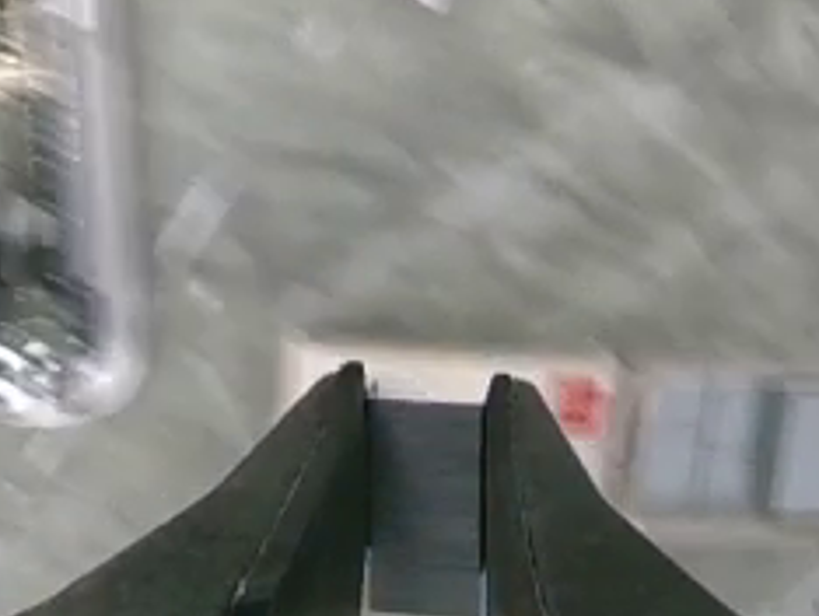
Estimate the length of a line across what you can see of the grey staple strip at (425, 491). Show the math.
True size ≈ 2.3 cm
Edges: (425, 404), (425, 614)
Apparent size = 614 − 404 = 210 px
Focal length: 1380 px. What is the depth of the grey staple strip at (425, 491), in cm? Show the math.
Distance = focal length × true size ÷ apparent size = 1380 × 2.3 ÷ 210 = 15.1 cm
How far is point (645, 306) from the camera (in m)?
0.245
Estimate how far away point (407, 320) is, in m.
0.235
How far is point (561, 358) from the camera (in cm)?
24.3
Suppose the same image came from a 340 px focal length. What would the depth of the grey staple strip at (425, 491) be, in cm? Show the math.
Distance = focal length × true size ÷ apparent size = 340 × 2.3 ÷ 210 = 3.7 cm
